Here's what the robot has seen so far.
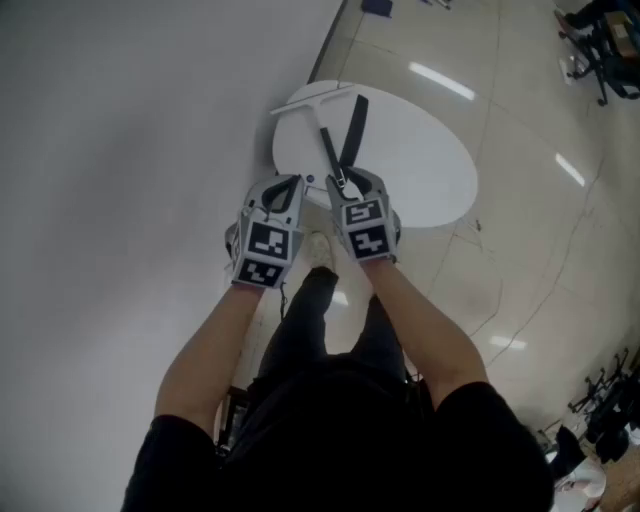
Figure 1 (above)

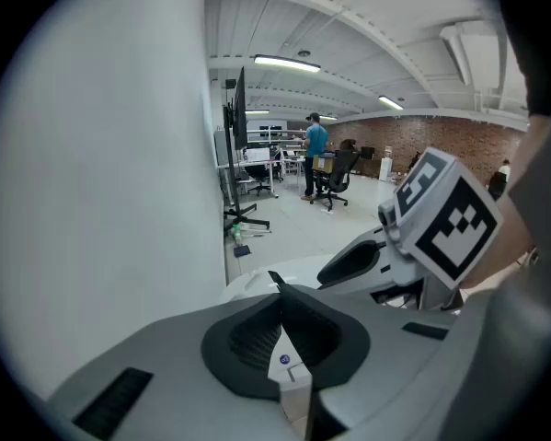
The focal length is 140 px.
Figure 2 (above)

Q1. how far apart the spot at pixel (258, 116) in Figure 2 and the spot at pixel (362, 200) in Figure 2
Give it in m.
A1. 4.60 m.

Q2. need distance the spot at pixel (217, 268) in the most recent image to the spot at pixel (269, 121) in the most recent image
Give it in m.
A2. 5.42 m.

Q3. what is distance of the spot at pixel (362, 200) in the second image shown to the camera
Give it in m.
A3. 2.39 m.

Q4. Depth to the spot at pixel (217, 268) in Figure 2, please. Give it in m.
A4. 0.85 m.

